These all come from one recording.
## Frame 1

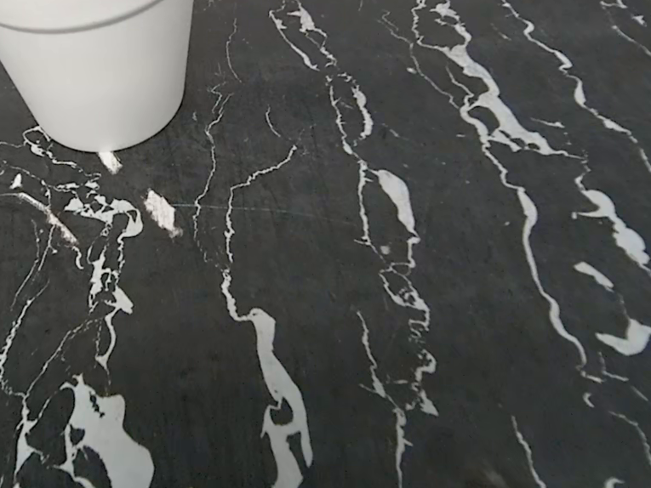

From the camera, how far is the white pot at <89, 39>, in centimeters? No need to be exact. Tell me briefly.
Roughly 16cm from the viewpoint.
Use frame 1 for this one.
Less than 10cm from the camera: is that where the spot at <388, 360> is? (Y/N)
N
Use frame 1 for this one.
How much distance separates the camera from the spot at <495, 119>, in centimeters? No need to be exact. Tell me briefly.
Roughly 25cm from the viewpoint.
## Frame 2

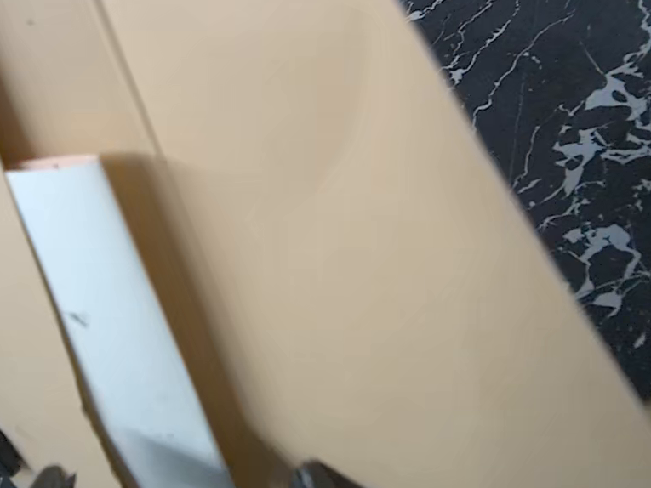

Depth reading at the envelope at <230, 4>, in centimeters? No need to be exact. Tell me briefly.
Roughly 6cm.
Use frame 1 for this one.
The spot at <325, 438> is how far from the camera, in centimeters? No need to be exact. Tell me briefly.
Depth: 18cm.
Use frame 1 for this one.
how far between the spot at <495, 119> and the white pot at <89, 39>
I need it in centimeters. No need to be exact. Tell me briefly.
Roughly 16cm in a straight line.
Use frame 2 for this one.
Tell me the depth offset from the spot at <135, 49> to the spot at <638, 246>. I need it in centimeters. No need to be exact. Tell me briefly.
By about 23cm.
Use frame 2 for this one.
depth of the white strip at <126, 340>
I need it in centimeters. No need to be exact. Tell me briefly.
9cm, roughly.
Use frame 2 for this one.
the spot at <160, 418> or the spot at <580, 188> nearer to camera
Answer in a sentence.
The spot at <160, 418> sits closer.
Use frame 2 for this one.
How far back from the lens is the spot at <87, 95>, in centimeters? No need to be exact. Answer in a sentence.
Its depth is about 7cm.
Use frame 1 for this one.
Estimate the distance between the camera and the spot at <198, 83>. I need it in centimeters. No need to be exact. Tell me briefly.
Looks like 24cm.
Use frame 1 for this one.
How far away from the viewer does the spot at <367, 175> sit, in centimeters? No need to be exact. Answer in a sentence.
The camera is 22cm from the spot at <367, 175>.
